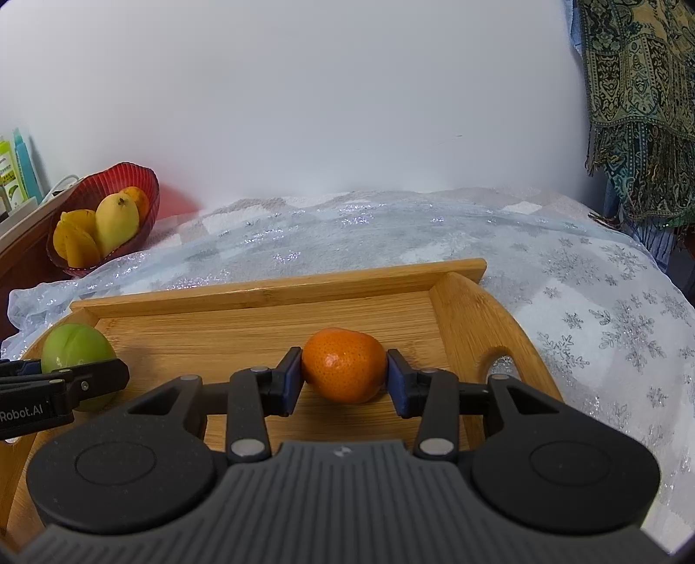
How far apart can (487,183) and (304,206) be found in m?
0.304

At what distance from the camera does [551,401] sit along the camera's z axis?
7.1 cm

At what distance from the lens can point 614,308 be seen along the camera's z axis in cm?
19.6

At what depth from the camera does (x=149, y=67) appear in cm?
38.9

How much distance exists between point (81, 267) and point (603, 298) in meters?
0.607

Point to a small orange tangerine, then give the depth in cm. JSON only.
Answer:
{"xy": [343, 365], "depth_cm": 12.2}

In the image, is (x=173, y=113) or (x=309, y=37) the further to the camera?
(x=173, y=113)

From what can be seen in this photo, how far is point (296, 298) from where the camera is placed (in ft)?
0.753

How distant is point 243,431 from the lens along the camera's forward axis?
63 mm

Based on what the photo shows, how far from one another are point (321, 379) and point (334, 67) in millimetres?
449

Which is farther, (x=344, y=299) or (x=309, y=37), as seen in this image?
(x=309, y=37)

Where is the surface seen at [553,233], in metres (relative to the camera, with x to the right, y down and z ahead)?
(0.231, -0.049, 0.303)

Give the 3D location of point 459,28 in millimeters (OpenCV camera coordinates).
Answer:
(168, -367, 348)

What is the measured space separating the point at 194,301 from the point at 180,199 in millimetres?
398

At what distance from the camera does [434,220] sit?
348mm

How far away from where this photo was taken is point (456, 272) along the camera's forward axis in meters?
0.211

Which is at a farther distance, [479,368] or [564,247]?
[564,247]

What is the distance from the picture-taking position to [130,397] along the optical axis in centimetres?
17.3
